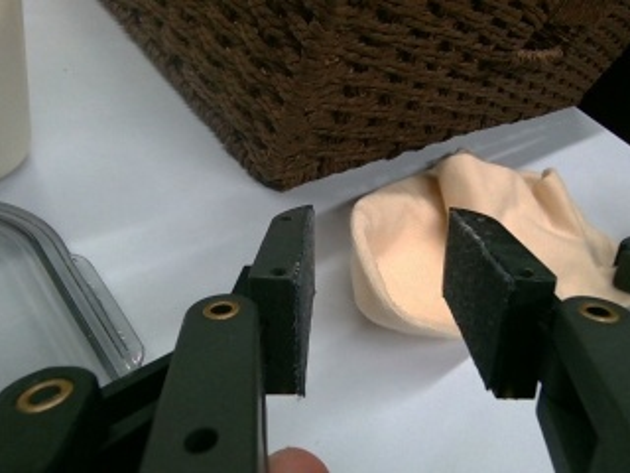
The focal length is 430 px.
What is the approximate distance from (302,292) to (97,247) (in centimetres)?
9.5

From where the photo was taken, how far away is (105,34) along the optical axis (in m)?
0.229

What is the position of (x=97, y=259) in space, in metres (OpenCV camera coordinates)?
(-0.071, 0.007, 0.142)

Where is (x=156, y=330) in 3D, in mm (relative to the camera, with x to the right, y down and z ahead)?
(-48, 29, 133)

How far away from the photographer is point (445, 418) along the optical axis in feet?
0.475

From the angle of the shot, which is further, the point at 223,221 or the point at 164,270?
the point at 223,221

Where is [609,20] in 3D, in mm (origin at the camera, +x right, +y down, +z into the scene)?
(208, -153, 289)

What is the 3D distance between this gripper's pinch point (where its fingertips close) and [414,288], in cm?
6.6

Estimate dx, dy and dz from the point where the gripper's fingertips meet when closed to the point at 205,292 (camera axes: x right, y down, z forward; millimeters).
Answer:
(-53, 13, 35)

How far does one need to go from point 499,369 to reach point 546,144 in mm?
310

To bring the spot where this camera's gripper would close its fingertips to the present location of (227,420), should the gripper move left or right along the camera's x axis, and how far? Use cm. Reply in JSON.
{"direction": "left", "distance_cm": 2.7}

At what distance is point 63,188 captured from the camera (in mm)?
156

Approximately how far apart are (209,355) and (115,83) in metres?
0.187

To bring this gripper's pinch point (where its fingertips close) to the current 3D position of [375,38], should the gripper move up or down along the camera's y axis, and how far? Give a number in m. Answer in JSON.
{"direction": "up", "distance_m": 0.079}

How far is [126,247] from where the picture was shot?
14.9 cm

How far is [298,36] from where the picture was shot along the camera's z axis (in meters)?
0.143

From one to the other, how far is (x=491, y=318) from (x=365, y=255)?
0.060 meters

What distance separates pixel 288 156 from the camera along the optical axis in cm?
18.0

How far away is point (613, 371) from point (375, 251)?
11.6 cm

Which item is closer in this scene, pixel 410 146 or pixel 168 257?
pixel 168 257

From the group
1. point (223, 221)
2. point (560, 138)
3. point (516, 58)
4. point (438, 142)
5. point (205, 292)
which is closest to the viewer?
point (205, 292)

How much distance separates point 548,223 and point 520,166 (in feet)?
0.289

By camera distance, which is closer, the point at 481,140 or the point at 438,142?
the point at 438,142

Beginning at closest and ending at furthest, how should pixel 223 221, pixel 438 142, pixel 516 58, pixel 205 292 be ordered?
1. pixel 205 292
2. pixel 223 221
3. pixel 516 58
4. pixel 438 142

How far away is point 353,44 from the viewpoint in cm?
15.0

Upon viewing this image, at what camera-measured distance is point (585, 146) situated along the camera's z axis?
0.354 meters

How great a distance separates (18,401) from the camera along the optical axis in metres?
0.055
